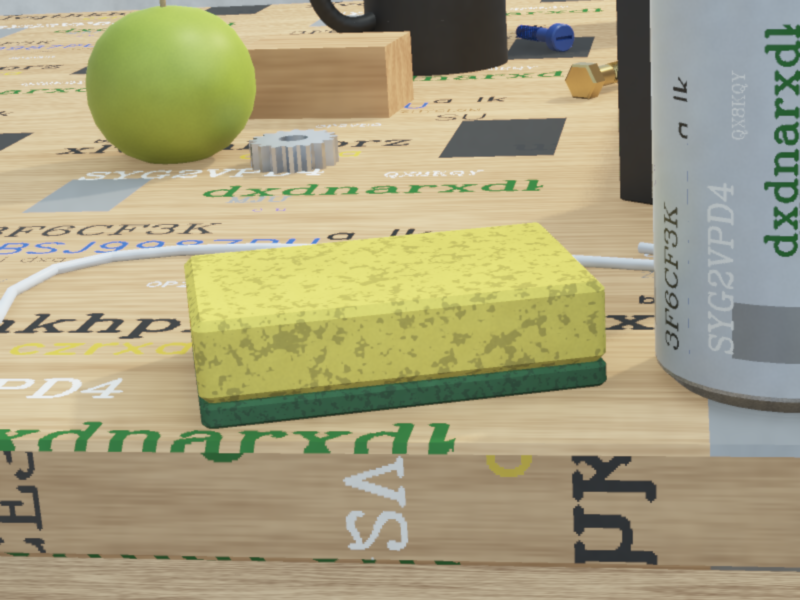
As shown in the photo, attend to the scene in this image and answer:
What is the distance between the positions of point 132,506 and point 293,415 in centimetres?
4.2

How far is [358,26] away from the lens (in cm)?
84.3

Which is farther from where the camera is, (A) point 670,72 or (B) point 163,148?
(B) point 163,148

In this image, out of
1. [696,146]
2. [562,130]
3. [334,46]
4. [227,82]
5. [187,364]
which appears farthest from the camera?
[334,46]

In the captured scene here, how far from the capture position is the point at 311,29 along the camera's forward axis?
3.415 feet

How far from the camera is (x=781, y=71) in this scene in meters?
0.34

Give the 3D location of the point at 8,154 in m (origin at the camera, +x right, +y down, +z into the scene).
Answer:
(-0.168, -0.062, 0.705)

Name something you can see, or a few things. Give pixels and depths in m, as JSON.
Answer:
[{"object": "bolt", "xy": [590, 78], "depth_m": 0.744}, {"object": "block", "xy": [332, 75], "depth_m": 0.735}]

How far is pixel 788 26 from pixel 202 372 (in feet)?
0.49

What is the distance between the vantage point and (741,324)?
0.36 metres

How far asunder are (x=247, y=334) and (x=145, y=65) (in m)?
0.28

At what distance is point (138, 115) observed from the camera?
632 millimetres

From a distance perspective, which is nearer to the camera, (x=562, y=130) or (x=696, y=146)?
(x=696, y=146)

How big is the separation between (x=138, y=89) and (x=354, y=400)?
0.28m

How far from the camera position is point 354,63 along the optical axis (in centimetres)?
73.1

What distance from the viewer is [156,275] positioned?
1.658 feet

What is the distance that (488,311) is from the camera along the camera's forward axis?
37.8 cm

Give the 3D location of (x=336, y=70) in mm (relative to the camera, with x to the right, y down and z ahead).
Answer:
(-28, -103, 734)
